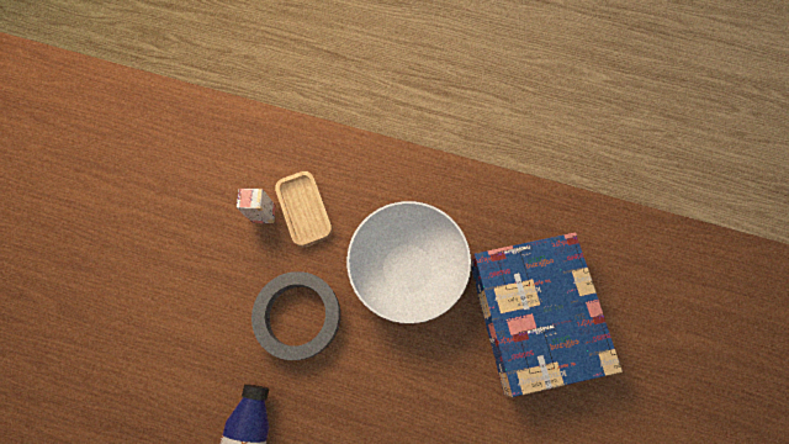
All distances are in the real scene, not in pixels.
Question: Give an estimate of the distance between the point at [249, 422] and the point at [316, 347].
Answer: approx. 0.109 metres

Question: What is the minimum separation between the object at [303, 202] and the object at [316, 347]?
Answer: approx. 0.037 metres

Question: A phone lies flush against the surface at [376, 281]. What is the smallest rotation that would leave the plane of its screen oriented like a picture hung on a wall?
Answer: approx. 56 degrees

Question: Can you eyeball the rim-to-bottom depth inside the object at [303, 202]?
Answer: approx. 0.010 metres

